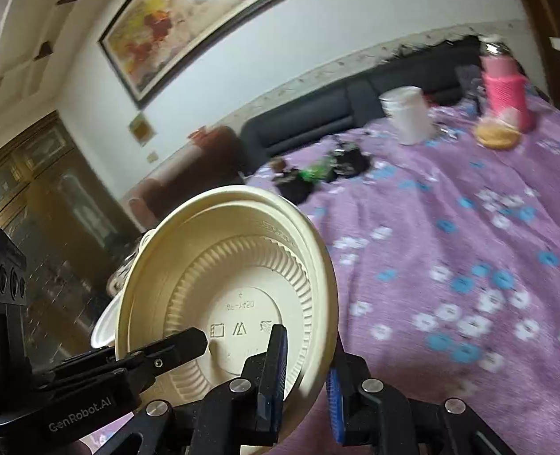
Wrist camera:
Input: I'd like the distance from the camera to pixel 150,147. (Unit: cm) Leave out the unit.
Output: 243.9
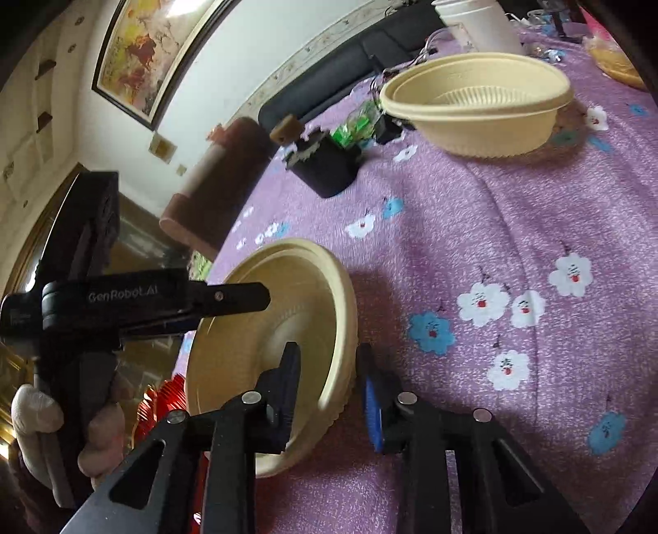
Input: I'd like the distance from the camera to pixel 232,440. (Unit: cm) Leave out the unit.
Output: 5.7
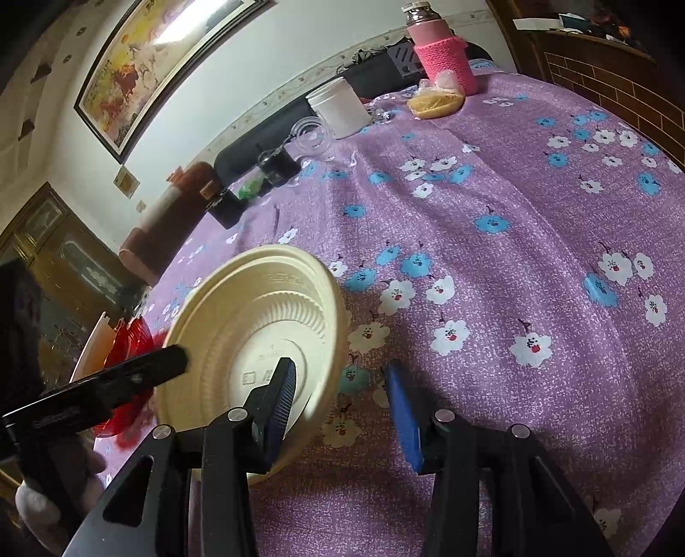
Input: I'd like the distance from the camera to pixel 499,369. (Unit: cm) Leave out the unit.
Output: 9.8
